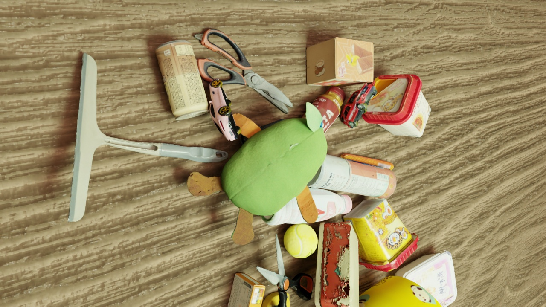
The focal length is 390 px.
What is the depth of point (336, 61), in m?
0.729
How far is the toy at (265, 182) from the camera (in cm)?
65.1
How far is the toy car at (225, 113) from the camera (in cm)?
63.8
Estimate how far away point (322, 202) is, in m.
0.725
